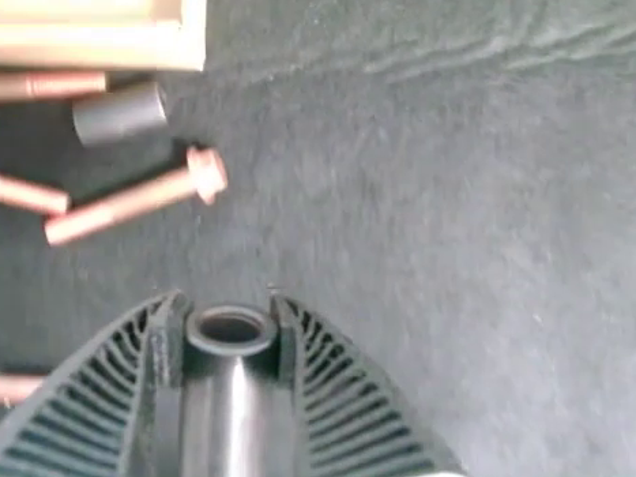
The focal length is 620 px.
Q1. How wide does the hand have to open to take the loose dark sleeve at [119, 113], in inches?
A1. 0.7 inches

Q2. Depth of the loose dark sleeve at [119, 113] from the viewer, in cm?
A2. 24.0 centimetres

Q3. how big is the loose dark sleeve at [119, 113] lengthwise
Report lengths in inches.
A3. 1.4 inches

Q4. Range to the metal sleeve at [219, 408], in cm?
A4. 12.0 centimetres

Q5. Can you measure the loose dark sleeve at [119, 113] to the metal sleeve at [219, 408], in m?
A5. 0.149 metres

